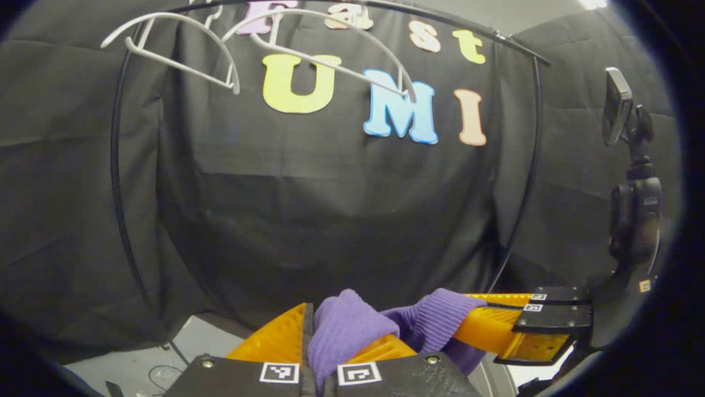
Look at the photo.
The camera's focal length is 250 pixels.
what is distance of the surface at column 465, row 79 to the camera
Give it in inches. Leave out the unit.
35.9
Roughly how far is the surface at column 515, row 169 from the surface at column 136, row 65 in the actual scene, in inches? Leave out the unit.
69.4
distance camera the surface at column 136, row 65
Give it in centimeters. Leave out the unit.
56.4
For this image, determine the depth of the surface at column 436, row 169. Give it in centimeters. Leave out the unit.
91.9
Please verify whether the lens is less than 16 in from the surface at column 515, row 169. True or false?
false
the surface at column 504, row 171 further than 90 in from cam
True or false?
false
